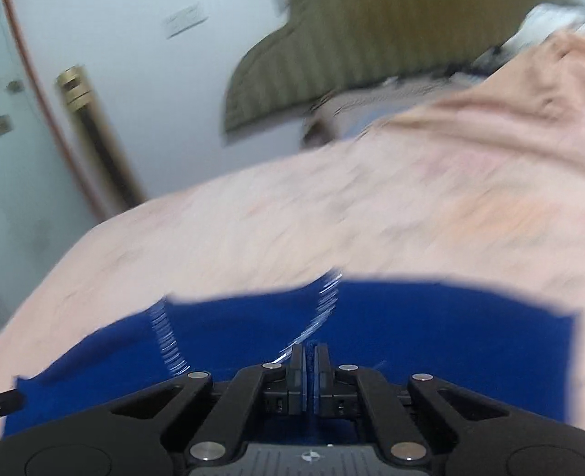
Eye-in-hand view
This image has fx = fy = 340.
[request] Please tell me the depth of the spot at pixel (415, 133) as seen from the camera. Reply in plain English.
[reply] Depth: 51.6 centimetres.
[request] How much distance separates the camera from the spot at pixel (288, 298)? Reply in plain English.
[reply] The spot at pixel (288, 298) sits about 28.5 centimetres away.
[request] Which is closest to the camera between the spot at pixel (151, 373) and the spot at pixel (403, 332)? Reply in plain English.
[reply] The spot at pixel (403, 332) is the nearer one.
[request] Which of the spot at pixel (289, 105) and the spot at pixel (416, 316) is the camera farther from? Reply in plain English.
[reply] That's the spot at pixel (289, 105).
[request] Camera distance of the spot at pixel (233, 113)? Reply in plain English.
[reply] I'd estimate 132.7 centimetres.
